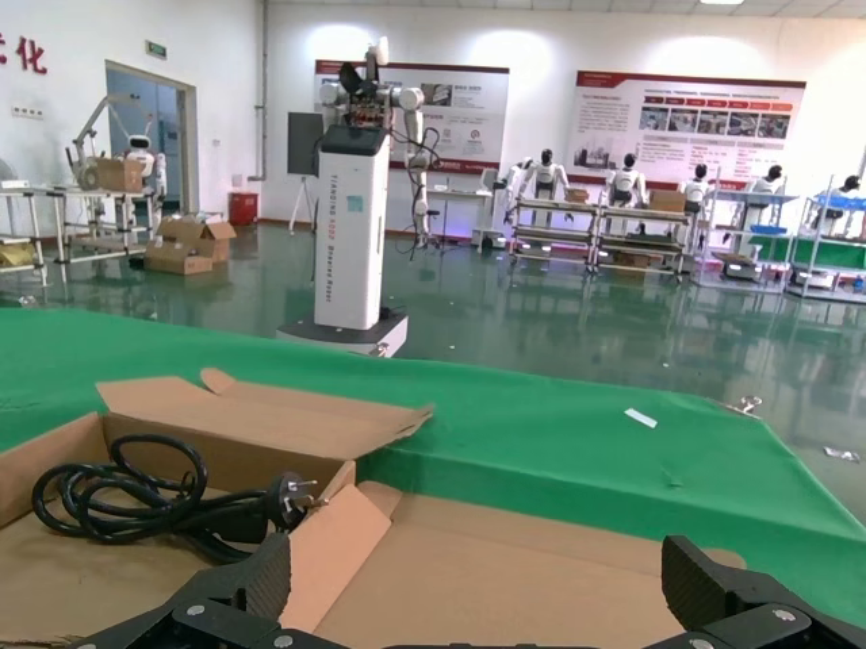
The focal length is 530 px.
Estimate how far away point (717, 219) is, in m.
5.710
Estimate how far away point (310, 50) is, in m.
6.423
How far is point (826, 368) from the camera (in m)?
3.362
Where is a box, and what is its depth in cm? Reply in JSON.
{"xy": [115, 175], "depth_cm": 468.5}
